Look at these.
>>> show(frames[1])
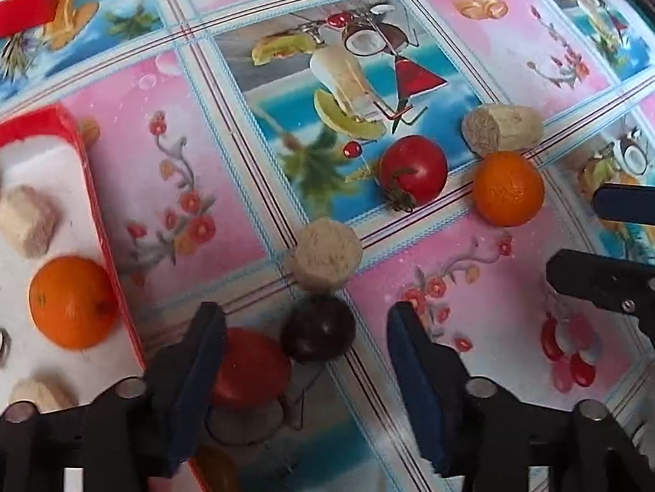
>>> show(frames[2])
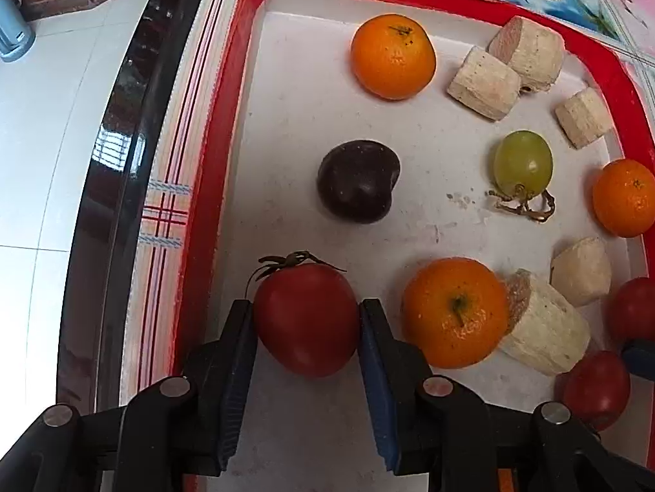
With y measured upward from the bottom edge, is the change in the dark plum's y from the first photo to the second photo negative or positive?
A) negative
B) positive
B
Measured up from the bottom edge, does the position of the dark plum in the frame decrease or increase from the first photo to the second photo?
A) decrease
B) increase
B
